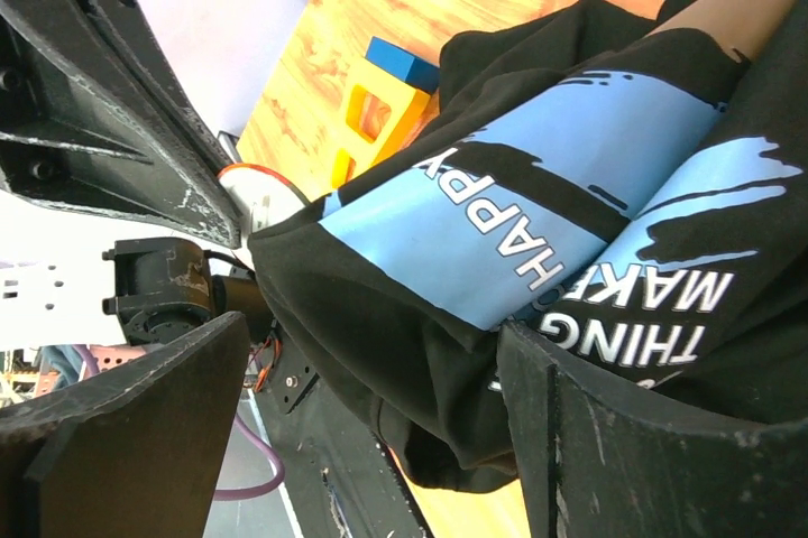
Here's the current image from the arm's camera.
[request] Please say distance from gripper finger tip until the garment @ x=547, y=213. I need it in inches.
[reply] 2.4 inches.
